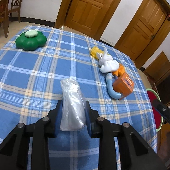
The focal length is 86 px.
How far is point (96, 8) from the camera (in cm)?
124.5
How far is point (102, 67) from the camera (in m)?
0.220
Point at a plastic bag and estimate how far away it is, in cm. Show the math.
Position in the image: (71, 98)
Edge pixels: (63, 104), (84, 104)
Size in the image = 84 − 63 = 21 px
Physical size ≈ 2.7 cm
Depth = focal length × physical size ÷ size in the image = 86 × 2.7 ÷ 21 = 11.1 cm
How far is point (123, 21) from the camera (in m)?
1.133
